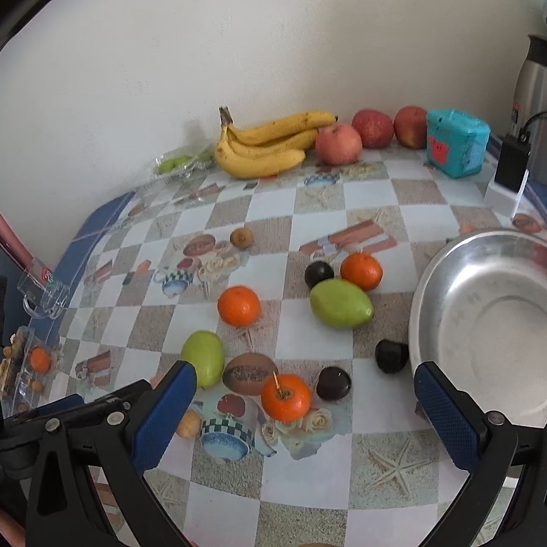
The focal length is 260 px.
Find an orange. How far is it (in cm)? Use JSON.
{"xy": [237, 302], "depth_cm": 22.1}
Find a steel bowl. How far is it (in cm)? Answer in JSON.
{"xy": [511, 319], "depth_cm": 18.1}
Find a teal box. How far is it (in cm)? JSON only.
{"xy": [457, 137], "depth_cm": 24.9}
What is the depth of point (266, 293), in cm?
25.9
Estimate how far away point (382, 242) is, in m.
0.262
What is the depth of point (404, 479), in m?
0.137
